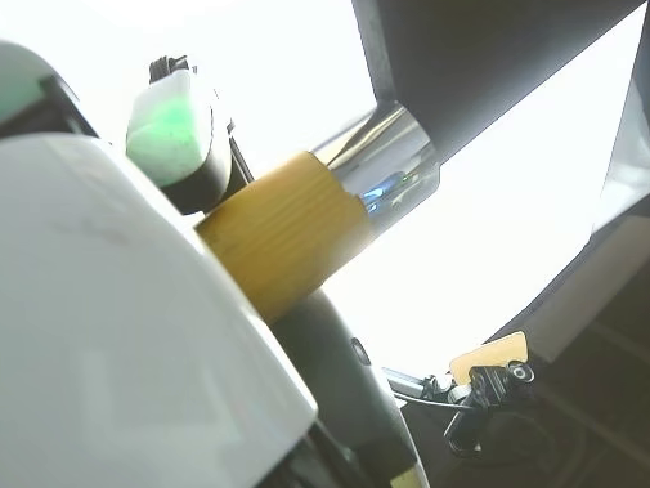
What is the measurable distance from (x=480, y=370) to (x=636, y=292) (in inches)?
82.58

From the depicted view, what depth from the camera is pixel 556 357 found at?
1.971 meters

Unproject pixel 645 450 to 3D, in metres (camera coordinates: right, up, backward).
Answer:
(1.389, -0.884, -1.710)

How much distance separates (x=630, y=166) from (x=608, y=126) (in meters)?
0.114

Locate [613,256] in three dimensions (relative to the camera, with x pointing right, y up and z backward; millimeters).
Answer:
(1391, -60, -2026)

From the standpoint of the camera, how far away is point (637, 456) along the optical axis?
1.710 metres

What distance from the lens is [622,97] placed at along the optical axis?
52.1cm

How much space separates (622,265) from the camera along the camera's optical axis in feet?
6.566

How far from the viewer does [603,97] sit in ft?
1.620

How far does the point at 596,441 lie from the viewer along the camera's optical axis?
1802 millimetres

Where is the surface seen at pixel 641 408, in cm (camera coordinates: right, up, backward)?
(141.2, -72.8, -178.4)

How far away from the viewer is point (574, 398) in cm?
190.1

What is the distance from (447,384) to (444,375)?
0.049ft

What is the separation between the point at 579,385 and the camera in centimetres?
191.2

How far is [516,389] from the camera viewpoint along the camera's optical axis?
0.310m

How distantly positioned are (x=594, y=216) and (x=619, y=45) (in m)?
0.297
